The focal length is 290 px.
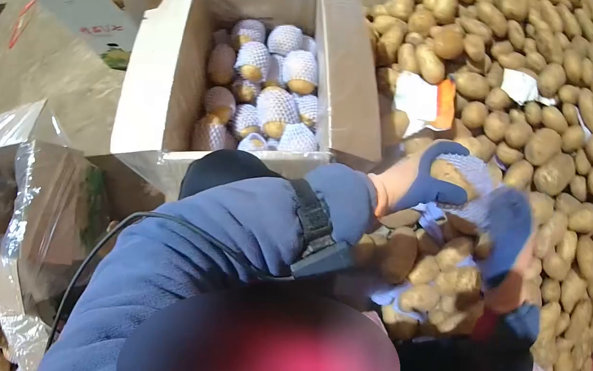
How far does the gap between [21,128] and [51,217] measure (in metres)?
0.244

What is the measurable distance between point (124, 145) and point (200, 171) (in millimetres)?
216

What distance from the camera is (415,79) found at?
0.715 metres

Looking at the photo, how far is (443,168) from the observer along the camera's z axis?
1.154 ft

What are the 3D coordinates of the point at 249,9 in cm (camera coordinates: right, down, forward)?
(-10.4, -44.1, 63.3)

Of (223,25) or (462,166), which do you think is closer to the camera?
(462,166)

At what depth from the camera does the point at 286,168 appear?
48.6 centimetres

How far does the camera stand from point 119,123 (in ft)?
1.610

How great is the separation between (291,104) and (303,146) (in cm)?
11.4

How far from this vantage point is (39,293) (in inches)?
18.37

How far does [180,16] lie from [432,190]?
57.9cm

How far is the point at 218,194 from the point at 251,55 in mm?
461

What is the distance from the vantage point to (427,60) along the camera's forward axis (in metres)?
0.675

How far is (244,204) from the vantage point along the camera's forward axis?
11.40 inches

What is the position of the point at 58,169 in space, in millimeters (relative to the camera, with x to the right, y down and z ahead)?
(-545, -34, 511)

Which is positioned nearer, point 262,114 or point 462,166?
point 462,166

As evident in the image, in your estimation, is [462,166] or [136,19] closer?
[462,166]

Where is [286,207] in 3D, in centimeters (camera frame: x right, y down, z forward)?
(-1.0, 2.2, 29.6)

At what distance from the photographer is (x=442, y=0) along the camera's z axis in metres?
0.705

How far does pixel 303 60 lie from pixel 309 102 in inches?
4.05

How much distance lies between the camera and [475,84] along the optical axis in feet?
2.134
